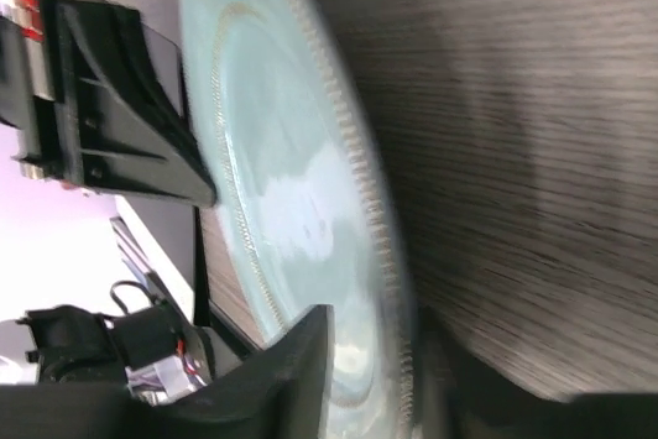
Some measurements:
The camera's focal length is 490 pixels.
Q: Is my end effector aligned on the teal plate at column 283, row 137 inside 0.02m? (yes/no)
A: No
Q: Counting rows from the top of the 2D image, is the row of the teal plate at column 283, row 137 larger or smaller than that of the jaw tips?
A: Smaller
